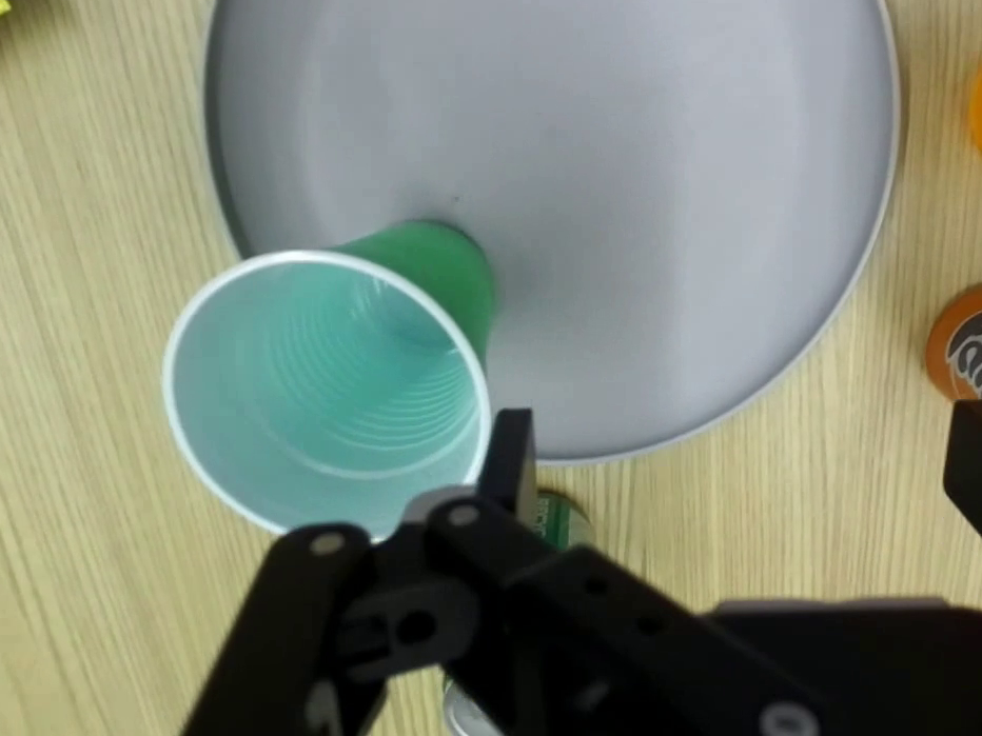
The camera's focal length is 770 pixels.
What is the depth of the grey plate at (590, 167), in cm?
31.5
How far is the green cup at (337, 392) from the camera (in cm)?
24.9
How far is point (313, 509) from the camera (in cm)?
23.2
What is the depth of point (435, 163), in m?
0.31
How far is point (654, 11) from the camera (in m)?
0.29
